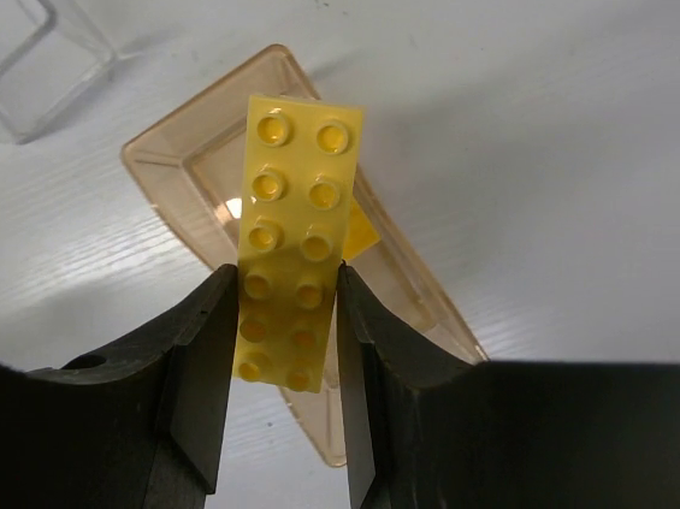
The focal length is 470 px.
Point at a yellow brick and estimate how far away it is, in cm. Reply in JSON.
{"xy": [301, 154], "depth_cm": 13.2}
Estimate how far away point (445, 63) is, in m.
0.246
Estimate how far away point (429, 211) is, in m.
0.251
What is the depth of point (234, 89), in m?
0.195
